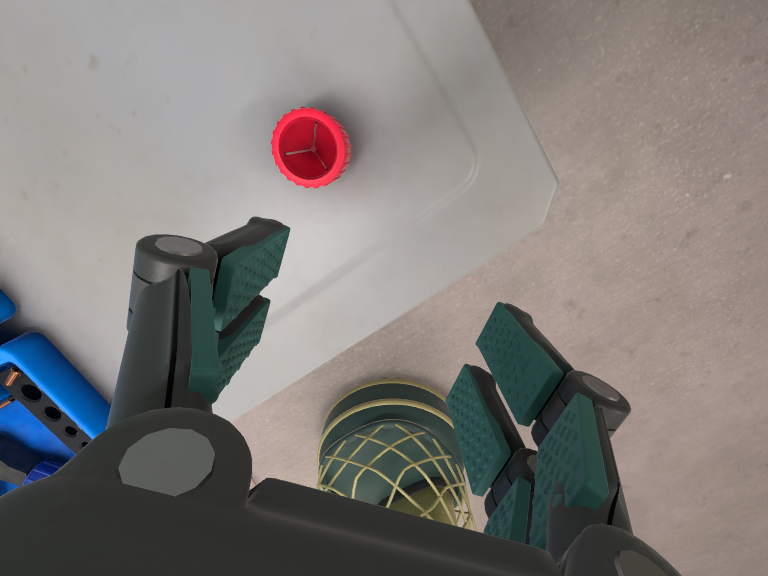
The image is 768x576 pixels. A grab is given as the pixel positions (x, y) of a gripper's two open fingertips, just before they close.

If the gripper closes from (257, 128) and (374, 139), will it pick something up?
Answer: Yes

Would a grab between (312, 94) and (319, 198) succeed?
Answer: Yes

